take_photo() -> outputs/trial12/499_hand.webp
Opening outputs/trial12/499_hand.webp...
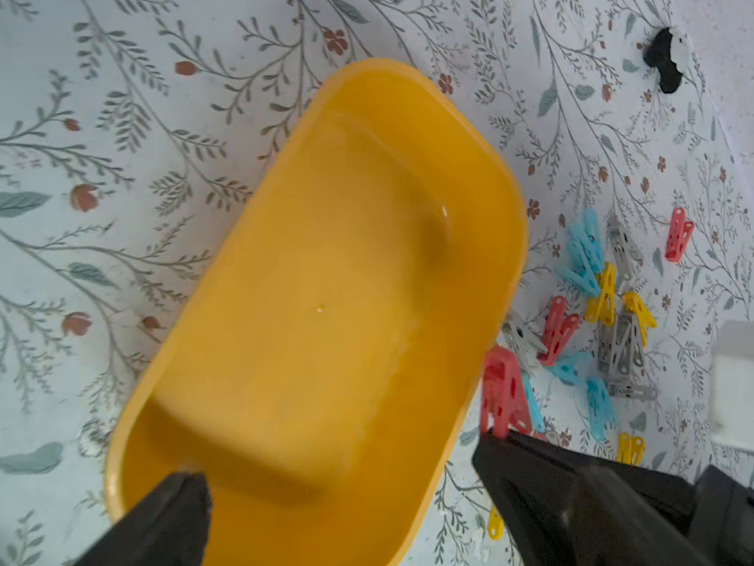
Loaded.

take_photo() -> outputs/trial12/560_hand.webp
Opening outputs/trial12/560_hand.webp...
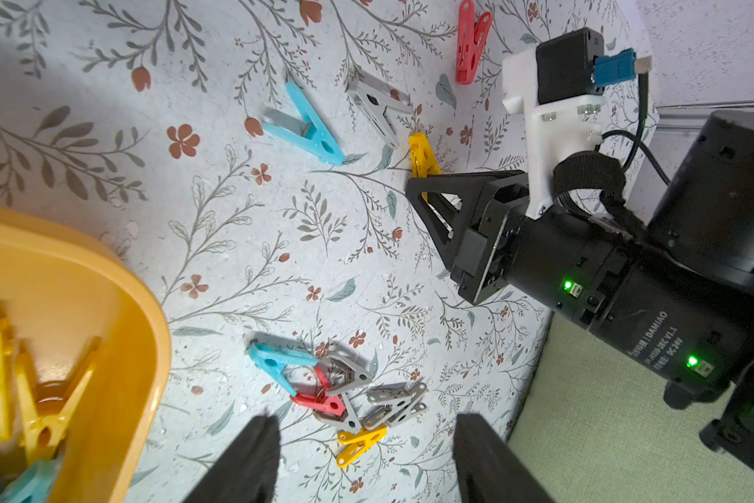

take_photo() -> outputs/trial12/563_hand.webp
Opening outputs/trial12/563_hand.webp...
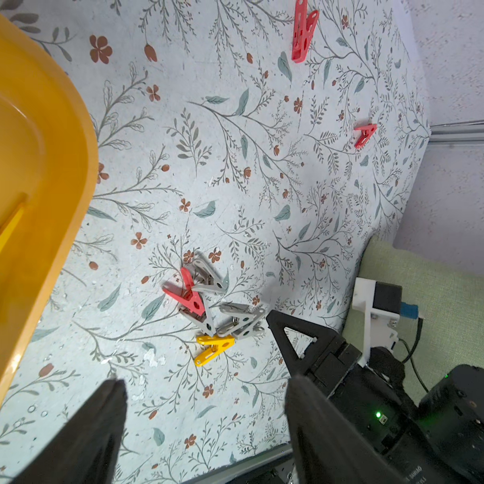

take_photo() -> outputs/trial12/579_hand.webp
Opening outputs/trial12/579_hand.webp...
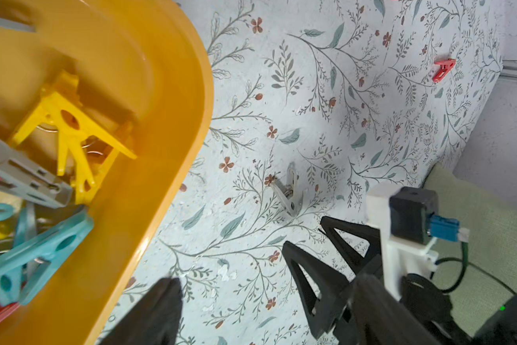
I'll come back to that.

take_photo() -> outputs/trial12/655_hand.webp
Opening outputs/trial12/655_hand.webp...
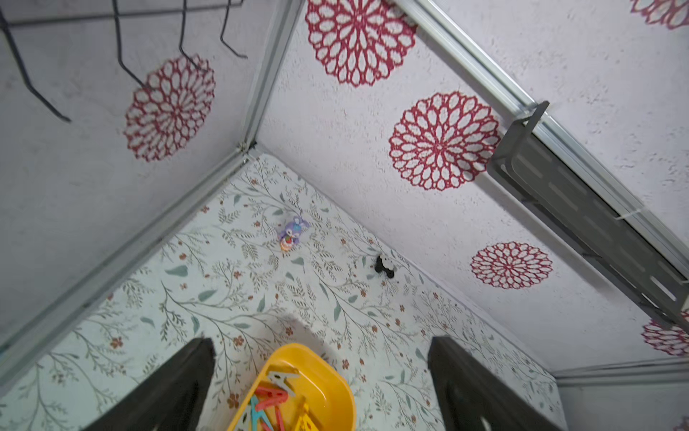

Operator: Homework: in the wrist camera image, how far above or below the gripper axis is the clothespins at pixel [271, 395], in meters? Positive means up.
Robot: -0.314
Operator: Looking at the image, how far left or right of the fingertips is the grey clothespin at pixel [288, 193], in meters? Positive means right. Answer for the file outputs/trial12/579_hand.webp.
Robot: 0.017
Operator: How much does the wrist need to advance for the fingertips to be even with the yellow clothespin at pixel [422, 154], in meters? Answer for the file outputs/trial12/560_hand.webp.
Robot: 0.221
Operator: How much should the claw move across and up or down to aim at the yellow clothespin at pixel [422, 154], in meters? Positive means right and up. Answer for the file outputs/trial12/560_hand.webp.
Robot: (0.040, 0.023)
